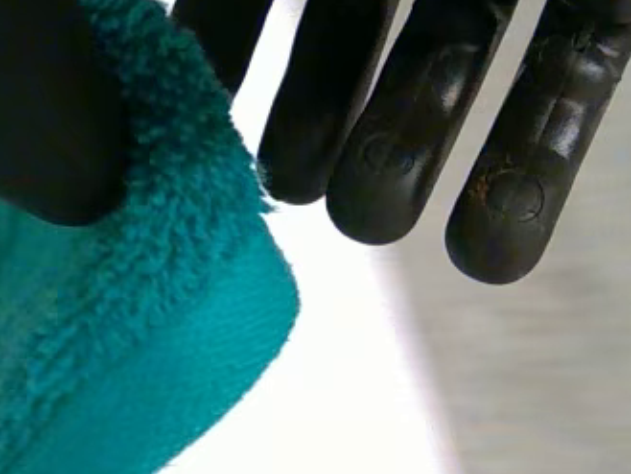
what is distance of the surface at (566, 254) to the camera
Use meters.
approx. 0.651 metres
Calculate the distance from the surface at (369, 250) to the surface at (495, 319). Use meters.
approx. 0.128 metres
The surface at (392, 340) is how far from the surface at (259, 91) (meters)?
approx. 0.248 metres
